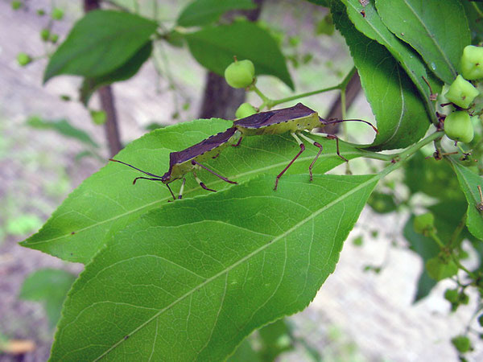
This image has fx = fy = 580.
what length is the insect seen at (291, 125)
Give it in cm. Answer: I'd put the insect seen at (291, 125) at 2.5 centimeters.
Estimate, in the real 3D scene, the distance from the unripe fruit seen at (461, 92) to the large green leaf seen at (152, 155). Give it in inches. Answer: Best guess: 2.1 inches.
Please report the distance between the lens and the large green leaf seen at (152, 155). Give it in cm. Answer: Approximately 10.1 centimeters.
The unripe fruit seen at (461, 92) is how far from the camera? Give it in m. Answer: It's roughly 0.096 meters from the lens.
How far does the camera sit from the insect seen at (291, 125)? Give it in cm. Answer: The depth is 10.2 centimeters.
